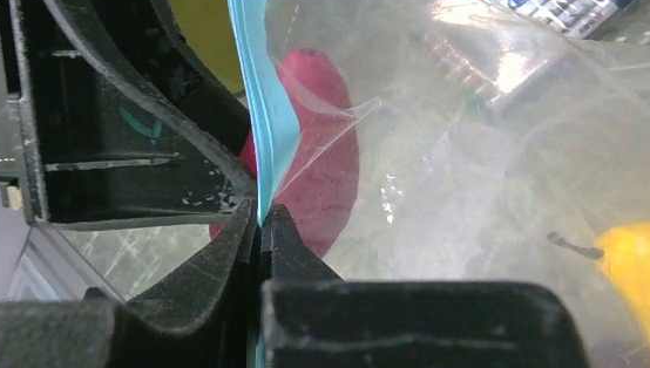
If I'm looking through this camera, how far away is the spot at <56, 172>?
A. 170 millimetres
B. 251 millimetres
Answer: A
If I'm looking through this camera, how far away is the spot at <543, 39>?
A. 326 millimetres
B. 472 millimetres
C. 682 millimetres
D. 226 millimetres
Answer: A
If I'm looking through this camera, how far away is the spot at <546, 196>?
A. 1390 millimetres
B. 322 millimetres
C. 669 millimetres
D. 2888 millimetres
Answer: B
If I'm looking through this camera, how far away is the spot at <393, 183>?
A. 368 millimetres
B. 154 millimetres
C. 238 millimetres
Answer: A
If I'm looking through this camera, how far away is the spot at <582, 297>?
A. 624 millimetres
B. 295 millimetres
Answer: B
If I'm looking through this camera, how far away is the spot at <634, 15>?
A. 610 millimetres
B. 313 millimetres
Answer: B
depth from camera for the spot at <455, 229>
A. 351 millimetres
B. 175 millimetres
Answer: A
